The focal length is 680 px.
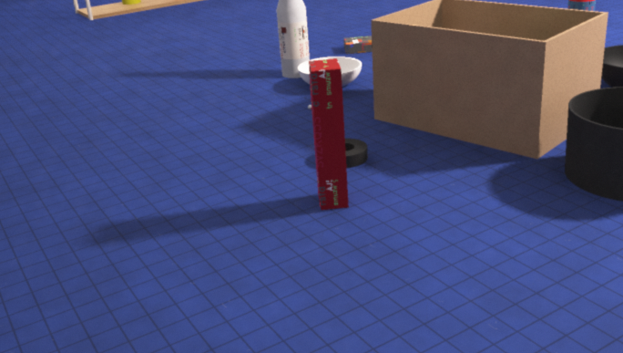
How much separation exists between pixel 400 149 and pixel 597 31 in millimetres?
341

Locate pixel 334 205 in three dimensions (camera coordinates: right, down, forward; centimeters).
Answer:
(3.0, 3.8, 87.9)

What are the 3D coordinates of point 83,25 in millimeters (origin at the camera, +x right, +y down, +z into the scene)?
(-703, -466, 2092)

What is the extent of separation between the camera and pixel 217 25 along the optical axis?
1.942m

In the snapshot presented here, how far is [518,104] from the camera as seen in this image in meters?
0.965

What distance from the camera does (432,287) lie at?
708mm

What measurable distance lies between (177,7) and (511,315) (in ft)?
6.044

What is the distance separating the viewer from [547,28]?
1101 mm

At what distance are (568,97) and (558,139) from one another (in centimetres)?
6.3

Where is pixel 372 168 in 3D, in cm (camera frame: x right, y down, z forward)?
(8.8, -1.2, 98.7)

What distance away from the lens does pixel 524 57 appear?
934 mm

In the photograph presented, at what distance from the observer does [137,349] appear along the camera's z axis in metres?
0.651

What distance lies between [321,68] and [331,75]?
0.013m

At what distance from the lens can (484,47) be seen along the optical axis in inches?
38.26

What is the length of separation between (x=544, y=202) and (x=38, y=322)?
0.607 m

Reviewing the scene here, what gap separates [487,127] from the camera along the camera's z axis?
101.5cm

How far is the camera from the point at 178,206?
3.018 feet
